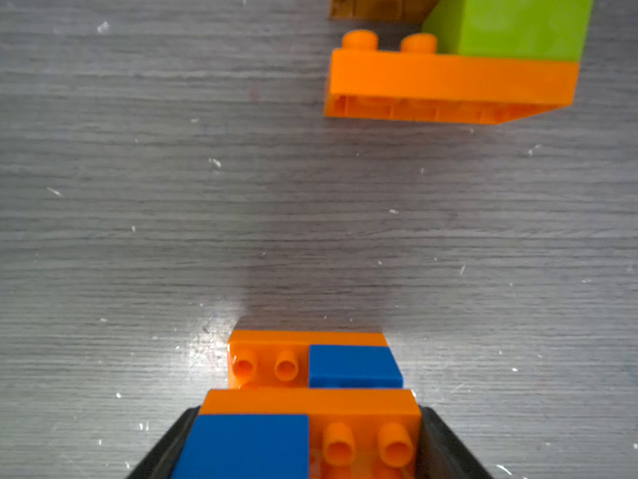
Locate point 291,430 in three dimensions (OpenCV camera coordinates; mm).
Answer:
(-7, 47, 77)

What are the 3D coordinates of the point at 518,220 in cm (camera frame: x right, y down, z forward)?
(7.7, -0.7, 11.6)

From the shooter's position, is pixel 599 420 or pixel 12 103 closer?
pixel 12 103

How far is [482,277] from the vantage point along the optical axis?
0.120 metres

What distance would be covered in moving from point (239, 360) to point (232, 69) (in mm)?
96

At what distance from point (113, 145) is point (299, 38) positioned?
75 mm

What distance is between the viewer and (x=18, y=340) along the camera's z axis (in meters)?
0.123

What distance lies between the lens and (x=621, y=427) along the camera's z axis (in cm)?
13.5

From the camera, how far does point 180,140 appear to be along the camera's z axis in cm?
10.9

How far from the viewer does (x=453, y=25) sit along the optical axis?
80 millimetres

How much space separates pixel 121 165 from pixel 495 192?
14.0 cm

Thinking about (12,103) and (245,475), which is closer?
(245,475)

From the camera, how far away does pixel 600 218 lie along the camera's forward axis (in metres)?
0.117

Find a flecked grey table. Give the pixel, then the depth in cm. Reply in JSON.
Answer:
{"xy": [87, 214], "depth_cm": 11.3}

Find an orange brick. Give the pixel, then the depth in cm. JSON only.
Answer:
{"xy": [448, 78], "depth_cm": 7.8}

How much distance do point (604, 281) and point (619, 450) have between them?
81mm

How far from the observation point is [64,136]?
0.355ft

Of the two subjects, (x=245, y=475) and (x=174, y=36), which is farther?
(x=174, y=36)

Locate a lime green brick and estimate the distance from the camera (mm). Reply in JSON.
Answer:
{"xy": [513, 18], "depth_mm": 75}

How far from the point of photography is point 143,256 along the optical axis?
11.7 cm
